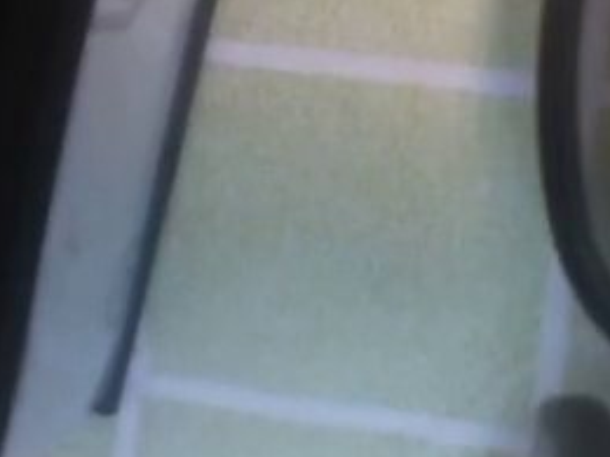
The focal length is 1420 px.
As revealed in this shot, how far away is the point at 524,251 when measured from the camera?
0.162 meters

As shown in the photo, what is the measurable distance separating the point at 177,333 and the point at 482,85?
0.047 m

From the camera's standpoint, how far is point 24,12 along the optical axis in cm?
12.7

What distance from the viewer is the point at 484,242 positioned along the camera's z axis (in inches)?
6.42

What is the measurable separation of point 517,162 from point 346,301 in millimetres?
26

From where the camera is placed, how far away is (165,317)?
0.567 ft

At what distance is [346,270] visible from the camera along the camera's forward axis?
0.167 meters

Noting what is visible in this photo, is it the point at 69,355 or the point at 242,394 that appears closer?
the point at 69,355

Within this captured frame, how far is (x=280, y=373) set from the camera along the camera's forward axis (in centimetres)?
17.1

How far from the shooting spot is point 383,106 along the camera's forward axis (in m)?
0.164

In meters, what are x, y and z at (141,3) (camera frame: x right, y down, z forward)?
(-0.016, -0.022, 0.141)

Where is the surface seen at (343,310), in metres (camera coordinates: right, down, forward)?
(0.005, 0.010, 0.168)

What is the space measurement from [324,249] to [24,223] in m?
0.047

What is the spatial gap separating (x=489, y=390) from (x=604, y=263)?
0.021 meters

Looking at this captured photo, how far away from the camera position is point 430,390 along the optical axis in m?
0.167

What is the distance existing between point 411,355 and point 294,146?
28mm

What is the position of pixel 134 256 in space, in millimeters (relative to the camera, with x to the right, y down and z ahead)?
(-20, 3, 164)

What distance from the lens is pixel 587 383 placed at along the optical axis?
163 mm

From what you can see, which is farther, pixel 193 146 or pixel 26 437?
pixel 193 146
